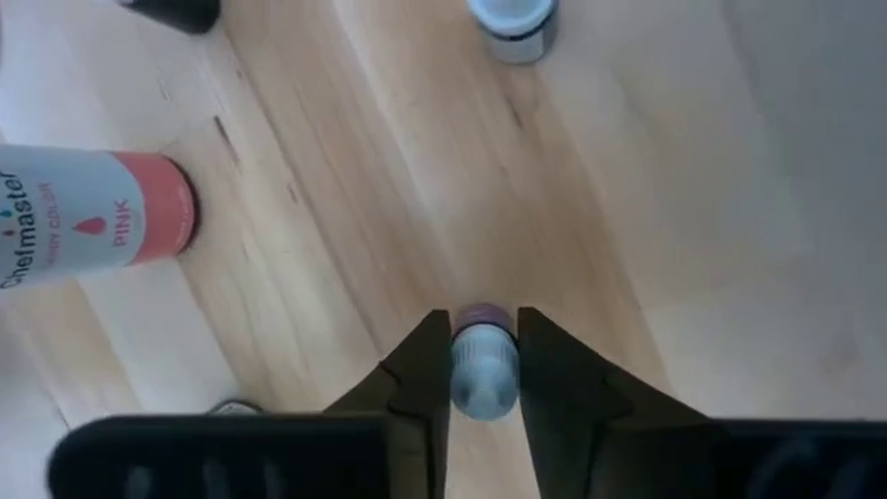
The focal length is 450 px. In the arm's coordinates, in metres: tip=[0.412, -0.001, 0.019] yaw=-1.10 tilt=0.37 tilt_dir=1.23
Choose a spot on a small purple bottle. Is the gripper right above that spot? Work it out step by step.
Small purple bottle: pixel (484, 373)
Where the gripper would land: (488, 332)
Gap right in the image ≈ 0.004 m
Gap up in the image ≈ -0.002 m
Image right, in the arm's axes = (cos(yaw), sin(yaw)) = (cos(-1.10), sin(-1.10)) = (0.454, -0.891)
Image up, in the arm's axes = (-sin(yaw), cos(yaw)) = (0.891, 0.454)
Move = gap right * image right + gap up * image up = 0.004 * (0.454, -0.891) + (-0.002) * (0.891, 0.454) = (0.000, -0.004) m
Target = tip + move = (0.412, -0.001) + (0.000, -0.004) = (0.412, -0.005) m
Length of the move = sqrt(0.000^2 + (-0.004)^2) = 0.004 m
Lined up (within 0.02 m)? 0.004 < 0.02, so yes
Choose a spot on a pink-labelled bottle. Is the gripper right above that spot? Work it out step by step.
Pink-labelled bottle: pixel (97, 223)
Where the gripper would land: (488, 332)
Gap right in the image ≈ -0.095 m
Gap up in the image ≈ 0.027 m
Image right, in the arm's axes = (cos(yaw), sin(yaw)) = (cos(-1.10), sin(-1.10)) = (0.454, -0.891)
Image up, in the arm's axes = (-sin(yaw), cos(yaw)) = (0.891, 0.454)
Move = gap right * image right + gap up * image up = -0.095 * (0.454, -0.891) + 0.027 * (0.891, 0.454) = (-0.019, 0.097) m
Target = tip + move = (0.412, -0.001) + (-0.019, 0.097) = (0.393, 0.096) m
Length of the move = sqrt((-0.019)^2 + 0.097^2) = 0.099 m
Lined up (within 0.02 m)? 0.099 >= 0.02, so no
